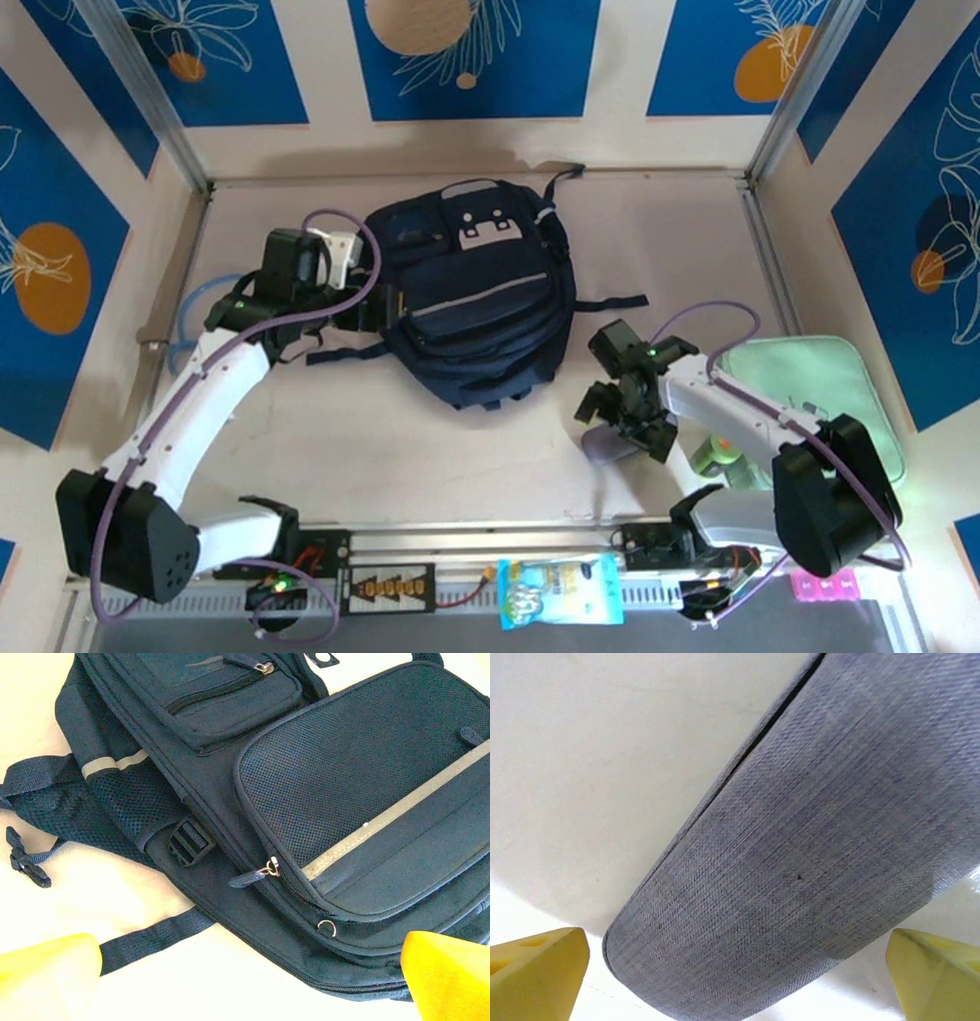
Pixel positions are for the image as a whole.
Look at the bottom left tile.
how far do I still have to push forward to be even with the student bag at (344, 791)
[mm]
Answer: 142 mm.
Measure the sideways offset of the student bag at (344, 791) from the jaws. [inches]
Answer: 2.7 in right, approximately.
